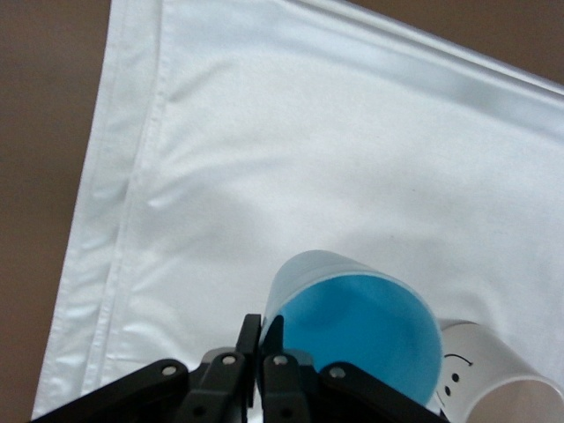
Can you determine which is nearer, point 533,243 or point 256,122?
point 256,122

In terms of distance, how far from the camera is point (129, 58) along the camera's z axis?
0.879ft

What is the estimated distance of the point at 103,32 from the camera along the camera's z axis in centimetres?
26.4

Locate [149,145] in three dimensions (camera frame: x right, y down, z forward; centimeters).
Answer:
(-11.3, -5.8, 28.3)

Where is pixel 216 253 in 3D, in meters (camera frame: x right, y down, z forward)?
(-0.062, 0.035, 0.311)

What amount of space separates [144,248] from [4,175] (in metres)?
0.128

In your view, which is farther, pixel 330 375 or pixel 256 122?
pixel 256 122

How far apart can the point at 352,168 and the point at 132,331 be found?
255 millimetres

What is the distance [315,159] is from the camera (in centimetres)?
29.9

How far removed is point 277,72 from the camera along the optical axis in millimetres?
280

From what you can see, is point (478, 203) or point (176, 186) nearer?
point (176, 186)

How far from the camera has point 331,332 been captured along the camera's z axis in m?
0.214

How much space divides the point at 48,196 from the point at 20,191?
0.89 inches

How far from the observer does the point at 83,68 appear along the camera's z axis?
0.881 feet

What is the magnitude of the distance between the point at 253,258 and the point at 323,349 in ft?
0.416

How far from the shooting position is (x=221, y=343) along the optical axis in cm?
33.2

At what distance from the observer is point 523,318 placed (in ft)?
1.141

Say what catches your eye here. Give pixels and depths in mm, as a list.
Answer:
- cloth (308, 159): 298 mm
- blue cup (361, 338): 203 mm
- white mug (493, 380): 290 mm
